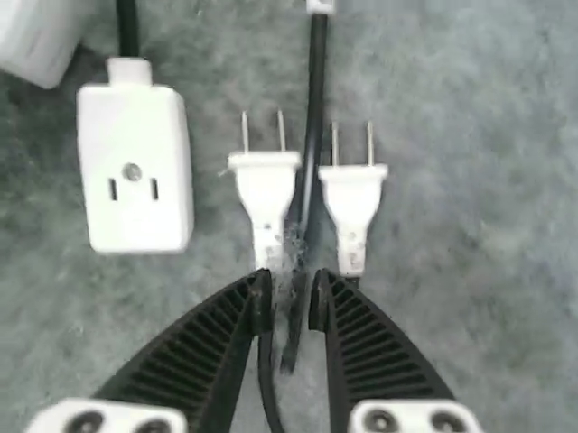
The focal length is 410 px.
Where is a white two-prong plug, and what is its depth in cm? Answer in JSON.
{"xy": [352, 187], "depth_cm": 13.7}
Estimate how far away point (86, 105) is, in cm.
11.7
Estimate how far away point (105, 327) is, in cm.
14.7
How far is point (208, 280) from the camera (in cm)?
14.8
